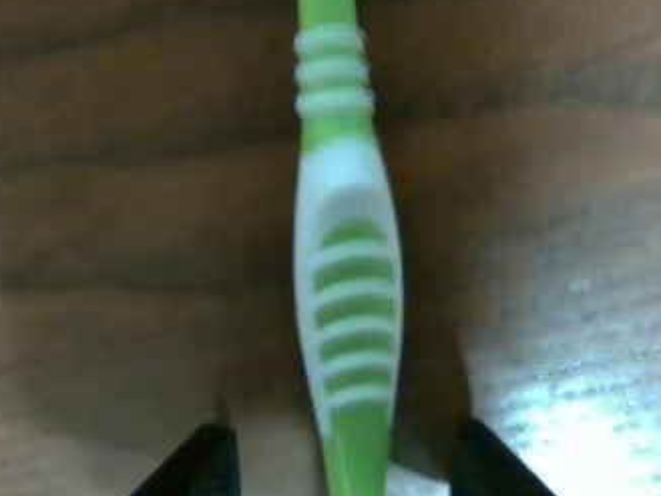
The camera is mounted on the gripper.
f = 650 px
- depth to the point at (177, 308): 9.4 centimetres
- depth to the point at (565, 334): 9.2 centimetres
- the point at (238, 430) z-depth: 10.0 centimetres
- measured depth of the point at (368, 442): 8.6 centimetres
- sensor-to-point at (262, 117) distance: 8.5 centimetres
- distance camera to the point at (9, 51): 8.4 centimetres
